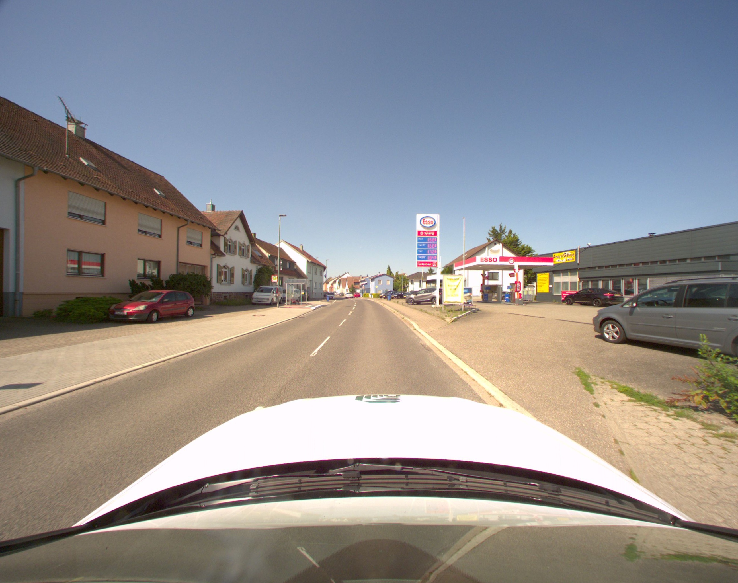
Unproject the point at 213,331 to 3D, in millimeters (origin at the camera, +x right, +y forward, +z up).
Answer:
(-6073, 10453, -1568)

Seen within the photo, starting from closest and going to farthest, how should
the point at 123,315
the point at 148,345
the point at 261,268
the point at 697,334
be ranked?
the point at 697,334 → the point at 148,345 → the point at 123,315 → the point at 261,268

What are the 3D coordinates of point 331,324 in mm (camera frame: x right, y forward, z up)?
(-1964, 12844, -1604)

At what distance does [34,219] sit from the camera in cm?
1237

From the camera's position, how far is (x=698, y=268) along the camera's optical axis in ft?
63.5

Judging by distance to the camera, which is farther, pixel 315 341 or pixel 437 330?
pixel 437 330

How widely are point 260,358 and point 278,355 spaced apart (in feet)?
1.39

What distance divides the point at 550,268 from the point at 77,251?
139 ft

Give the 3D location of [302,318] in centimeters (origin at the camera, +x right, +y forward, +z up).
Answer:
(-426, 1638, -167)

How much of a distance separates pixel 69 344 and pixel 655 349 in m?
15.1

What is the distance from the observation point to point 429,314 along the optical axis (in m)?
15.8

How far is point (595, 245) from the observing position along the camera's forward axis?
2868 centimetres

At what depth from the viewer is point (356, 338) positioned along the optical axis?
8951 millimetres

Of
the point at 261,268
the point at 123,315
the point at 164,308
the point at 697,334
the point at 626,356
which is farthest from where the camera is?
the point at 261,268

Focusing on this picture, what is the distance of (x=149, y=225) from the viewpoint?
18257 mm

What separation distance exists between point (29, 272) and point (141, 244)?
573 centimetres

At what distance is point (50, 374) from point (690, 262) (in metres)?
32.3

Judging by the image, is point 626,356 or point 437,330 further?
point 437,330

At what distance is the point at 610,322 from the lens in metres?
7.41

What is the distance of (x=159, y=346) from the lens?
305 inches

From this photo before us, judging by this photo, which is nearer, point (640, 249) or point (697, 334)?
point (697, 334)

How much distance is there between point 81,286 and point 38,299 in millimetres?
1841

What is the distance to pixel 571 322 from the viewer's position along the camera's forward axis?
11.2 meters
